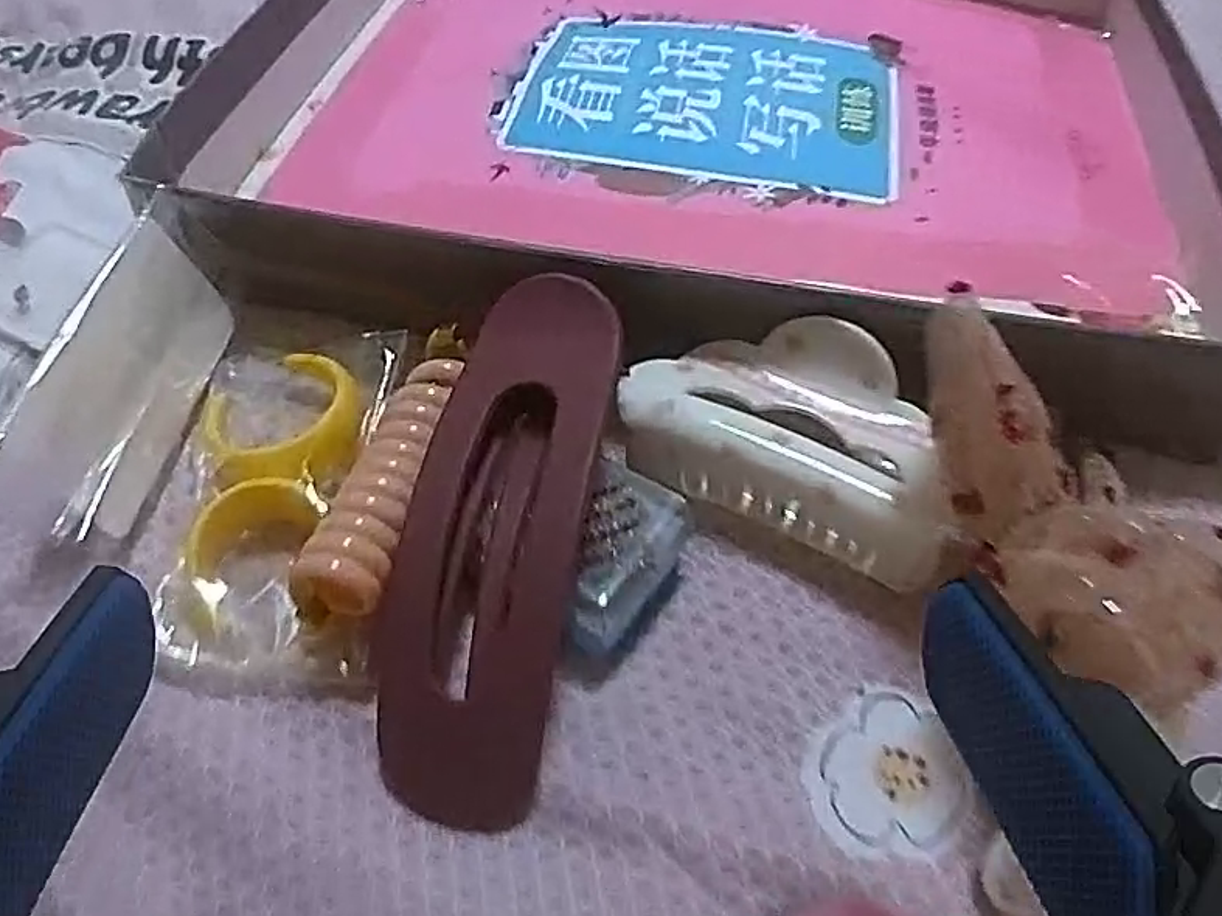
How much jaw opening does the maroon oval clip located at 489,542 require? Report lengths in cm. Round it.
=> Roughly 3 centimeters
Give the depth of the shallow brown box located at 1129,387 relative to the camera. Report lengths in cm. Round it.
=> Roughly 19 centimeters
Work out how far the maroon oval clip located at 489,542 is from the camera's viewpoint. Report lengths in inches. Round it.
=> Roughly 7 inches
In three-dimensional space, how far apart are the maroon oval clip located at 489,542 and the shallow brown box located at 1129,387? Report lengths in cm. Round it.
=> Roughly 15 centimeters
